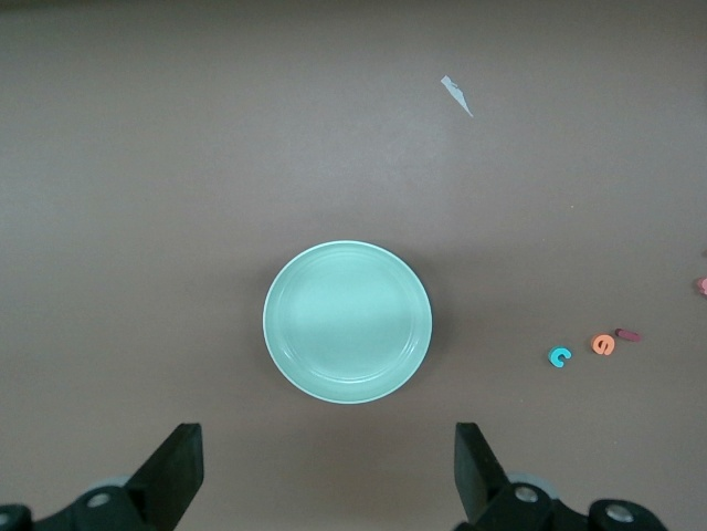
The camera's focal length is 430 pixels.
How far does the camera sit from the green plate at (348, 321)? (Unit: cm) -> The depth is 52.1 cm.
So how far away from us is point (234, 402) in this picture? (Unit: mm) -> Somewhere near 548 mm.
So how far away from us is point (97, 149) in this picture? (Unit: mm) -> Roughly 501 mm from the viewpoint.
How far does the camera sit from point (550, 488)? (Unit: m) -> 0.551 m.
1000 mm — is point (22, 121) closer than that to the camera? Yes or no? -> yes
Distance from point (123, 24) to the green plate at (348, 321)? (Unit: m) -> roughly 0.425 m
